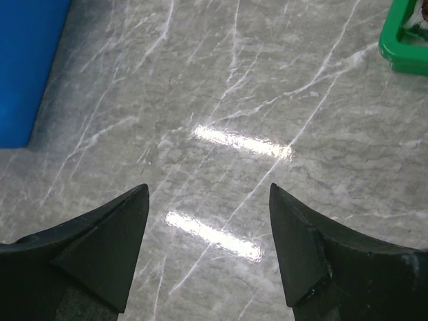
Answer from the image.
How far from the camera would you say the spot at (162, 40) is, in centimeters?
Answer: It's 39.8 centimeters away.
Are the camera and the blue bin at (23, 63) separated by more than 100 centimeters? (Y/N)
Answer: N
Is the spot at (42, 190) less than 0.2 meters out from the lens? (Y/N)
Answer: N
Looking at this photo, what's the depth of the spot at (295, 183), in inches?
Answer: Close to 11.6 inches.
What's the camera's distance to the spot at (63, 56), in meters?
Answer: The depth is 0.495 meters.
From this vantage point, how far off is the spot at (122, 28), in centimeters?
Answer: That's 43.6 centimeters.
